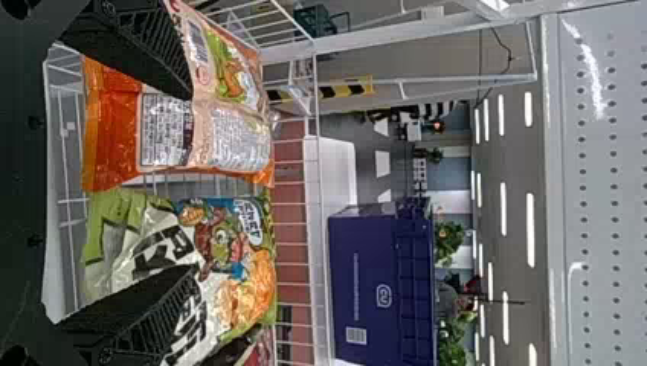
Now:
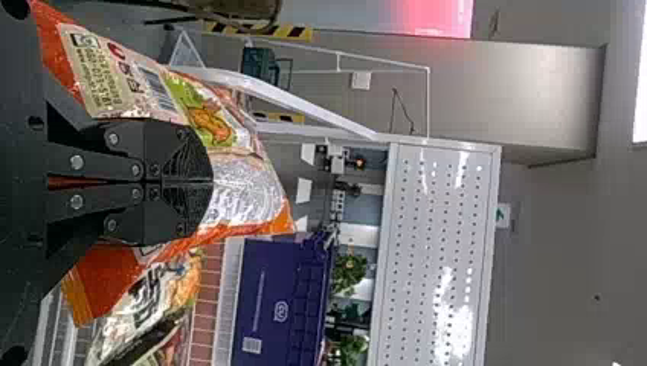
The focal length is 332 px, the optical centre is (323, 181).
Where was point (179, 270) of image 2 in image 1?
[233, 270]
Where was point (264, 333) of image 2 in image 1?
[368, 321]
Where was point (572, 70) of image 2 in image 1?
out of view
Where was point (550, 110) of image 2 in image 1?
out of view
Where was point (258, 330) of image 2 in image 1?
[361, 319]
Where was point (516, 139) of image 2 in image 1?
out of view
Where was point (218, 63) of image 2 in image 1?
[272, 39]
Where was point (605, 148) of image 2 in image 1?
out of view
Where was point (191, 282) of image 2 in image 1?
[257, 285]
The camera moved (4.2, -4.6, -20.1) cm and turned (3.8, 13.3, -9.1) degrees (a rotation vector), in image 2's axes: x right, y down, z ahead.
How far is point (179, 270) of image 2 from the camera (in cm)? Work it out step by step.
Same point in image 1: (233, 270)
Lens distortion: small
Without the rotation = (233, 270) rotated by (-3.8, -13.3, 9.1) degrees = (123, 281)
Disparity in x = 123 - 179 = -56 px
Pixels from centre = 123 - 323 = -200 px
Depth = (focal length * move right - pixels from centre * move ahead) / disparity = (332 * 4.2 - (-200) * (-20.1)) / (-56) = (1394.4 - 4020) / (-56) = -2625.6 / (-56) = 46.9 cm
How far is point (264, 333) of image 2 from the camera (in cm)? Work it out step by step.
Same point in image 1: (368, 321)
Lens distortion: small
Without the rotation = (368, 321) rotated by (-3.8, -13.3, 9.1) degrees = (266, 348)
Disparity in y = 348 - 333 = 15 px
Pixels from centre = 348 - 181 = 167 px
Depth = (focal length * move down - pixels from centre * move ahead) / disparity = (332 * (-4.6) - 167 * (-20.1)) / 15 = (-1527.2 - (-3356.7)) / 15 = 1829.5 / 15 = 122.0 cm
